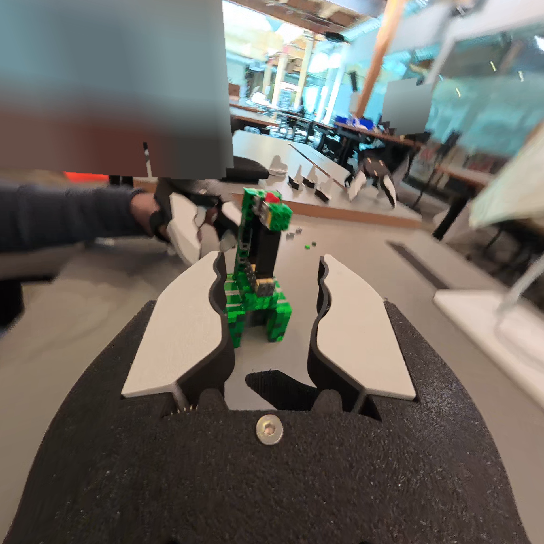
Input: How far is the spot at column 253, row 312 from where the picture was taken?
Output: 24.6 cm
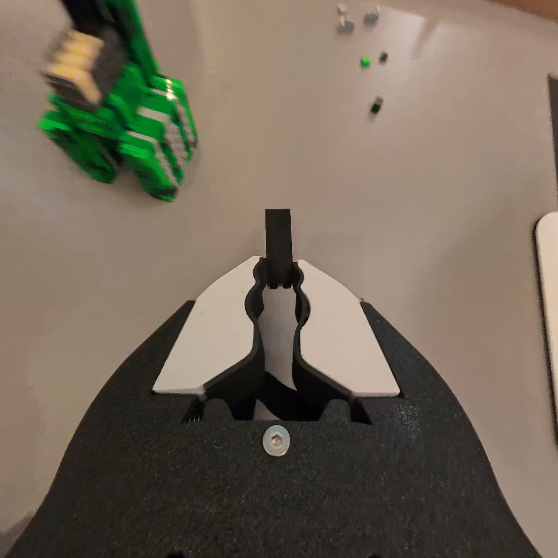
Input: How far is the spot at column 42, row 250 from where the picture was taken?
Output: 17.0 cm
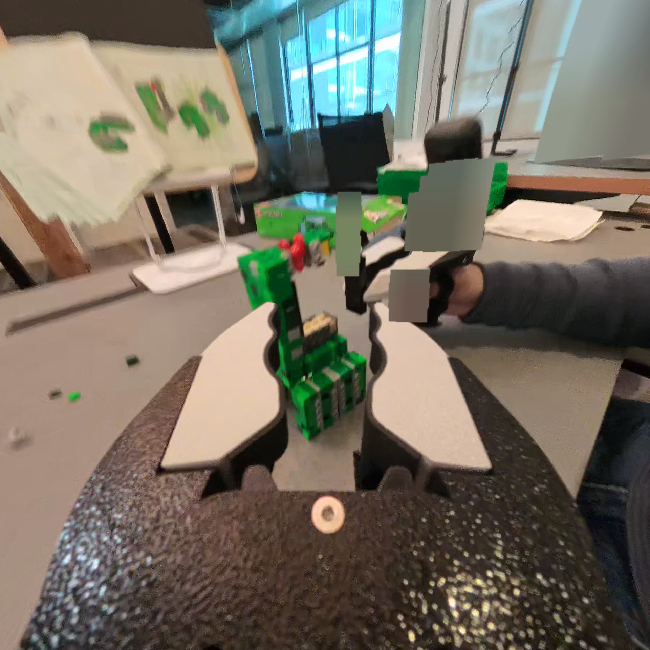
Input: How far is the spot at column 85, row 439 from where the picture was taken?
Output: 23.2 cm
